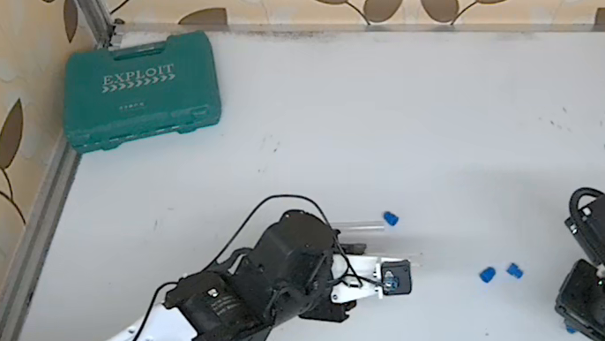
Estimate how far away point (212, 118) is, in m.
1.082
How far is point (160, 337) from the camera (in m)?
0.539
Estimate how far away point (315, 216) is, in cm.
65.0
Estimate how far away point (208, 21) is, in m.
1.258
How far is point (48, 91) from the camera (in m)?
1.071
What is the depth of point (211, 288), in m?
0.594
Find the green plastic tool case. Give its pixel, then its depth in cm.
(123, 93), 107.4 cm
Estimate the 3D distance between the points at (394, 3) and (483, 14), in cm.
17.1
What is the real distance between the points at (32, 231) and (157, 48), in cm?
36.0
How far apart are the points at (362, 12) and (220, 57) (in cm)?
28.3
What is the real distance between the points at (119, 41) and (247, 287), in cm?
75.6
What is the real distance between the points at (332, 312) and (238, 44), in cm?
63.5
